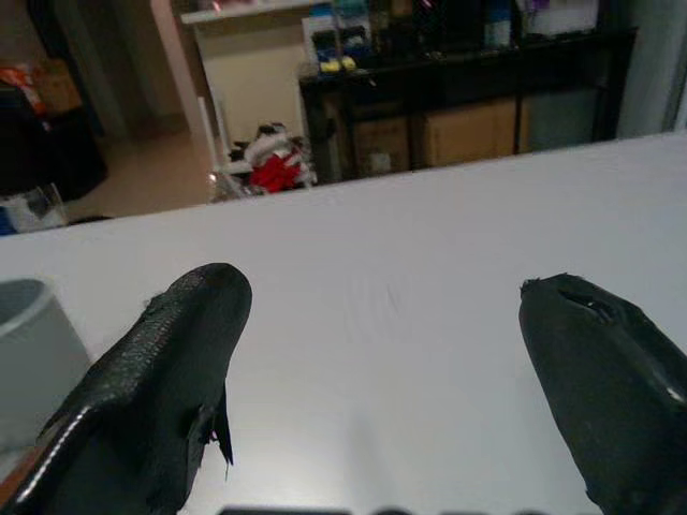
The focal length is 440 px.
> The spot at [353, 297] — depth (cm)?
approximately 35.1 centimeters
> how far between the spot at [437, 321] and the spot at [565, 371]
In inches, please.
approximately 9.2 inches
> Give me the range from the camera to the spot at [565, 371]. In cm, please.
approximately 8.3 centimeters
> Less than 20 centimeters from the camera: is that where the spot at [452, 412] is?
nope
